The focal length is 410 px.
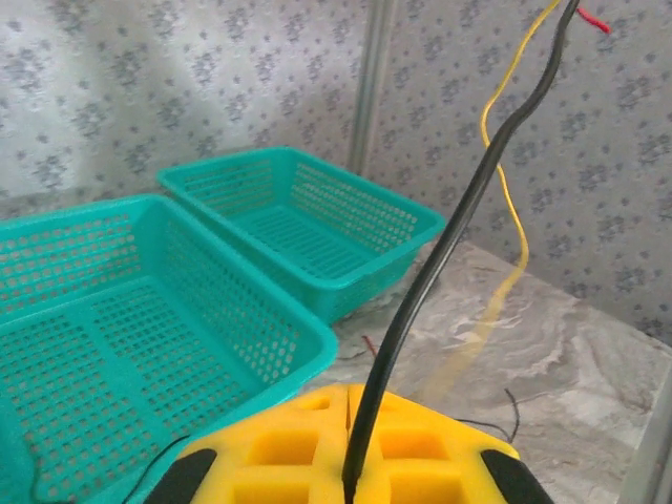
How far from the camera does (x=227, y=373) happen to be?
42.6 centimetres

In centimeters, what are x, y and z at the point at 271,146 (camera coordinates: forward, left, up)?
(79.6, 13.5, 20.5)

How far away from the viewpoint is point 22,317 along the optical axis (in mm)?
446

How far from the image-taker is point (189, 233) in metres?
0.472

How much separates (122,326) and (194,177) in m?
0.251

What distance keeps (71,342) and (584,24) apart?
790mm

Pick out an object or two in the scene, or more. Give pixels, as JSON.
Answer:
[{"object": "black wire", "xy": [441, 253]}, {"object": "yellow wire", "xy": [507, 191]}]

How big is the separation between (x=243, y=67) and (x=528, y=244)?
588mm

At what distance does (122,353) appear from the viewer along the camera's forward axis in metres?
0.428

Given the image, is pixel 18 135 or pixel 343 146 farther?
pixel 343 146

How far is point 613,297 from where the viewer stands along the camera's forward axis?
67.4 centimetres

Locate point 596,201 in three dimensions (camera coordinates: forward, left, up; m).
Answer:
(0.652, -0.409, 0.082)

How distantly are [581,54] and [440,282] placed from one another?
1.319 feet

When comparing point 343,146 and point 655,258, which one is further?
point 343,146

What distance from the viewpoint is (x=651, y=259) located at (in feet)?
2.038

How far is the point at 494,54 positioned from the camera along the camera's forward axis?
0.697m

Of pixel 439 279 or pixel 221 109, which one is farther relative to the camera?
pixel 221 109

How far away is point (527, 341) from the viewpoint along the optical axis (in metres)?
0.539
